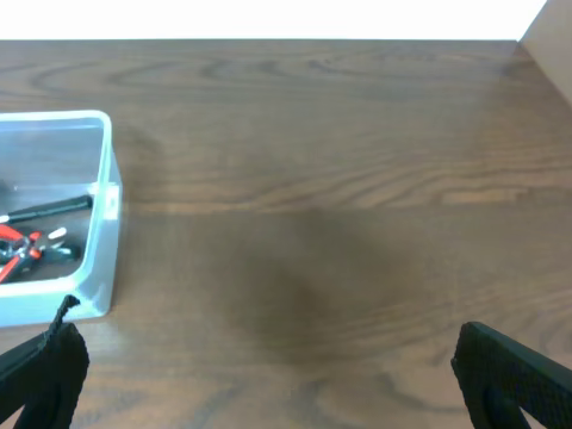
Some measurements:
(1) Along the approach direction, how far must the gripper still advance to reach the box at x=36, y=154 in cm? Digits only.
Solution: 31.9
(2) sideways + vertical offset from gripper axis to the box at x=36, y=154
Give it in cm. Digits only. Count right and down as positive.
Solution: [-24.5, 4.0]
